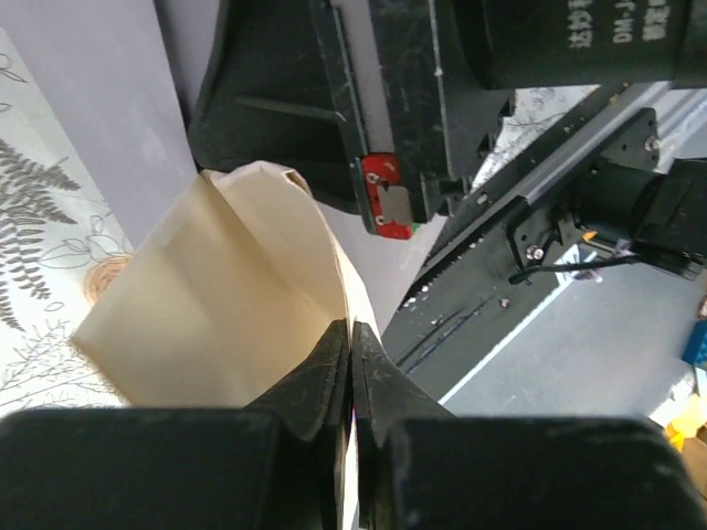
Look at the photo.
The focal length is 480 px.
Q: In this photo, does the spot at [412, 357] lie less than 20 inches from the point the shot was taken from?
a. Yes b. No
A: a
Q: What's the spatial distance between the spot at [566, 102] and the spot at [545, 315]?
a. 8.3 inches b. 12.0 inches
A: a
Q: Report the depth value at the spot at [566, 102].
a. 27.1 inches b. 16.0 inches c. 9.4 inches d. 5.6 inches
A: b
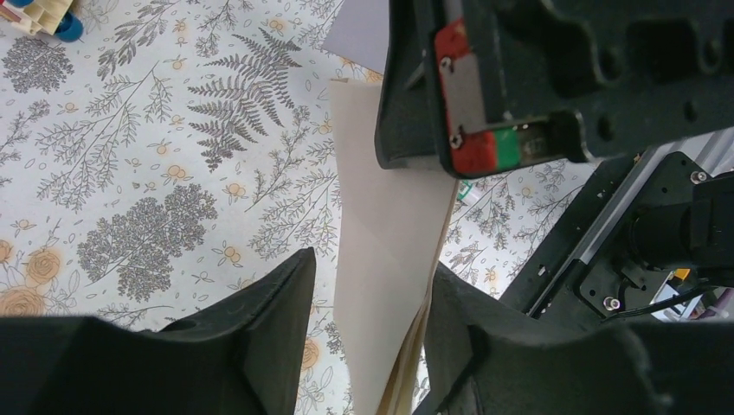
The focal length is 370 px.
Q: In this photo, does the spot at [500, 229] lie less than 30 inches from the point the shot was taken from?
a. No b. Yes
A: b
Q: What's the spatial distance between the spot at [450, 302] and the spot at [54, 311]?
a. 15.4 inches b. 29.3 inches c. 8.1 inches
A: a
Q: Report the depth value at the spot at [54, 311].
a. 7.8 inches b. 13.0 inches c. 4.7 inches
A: b
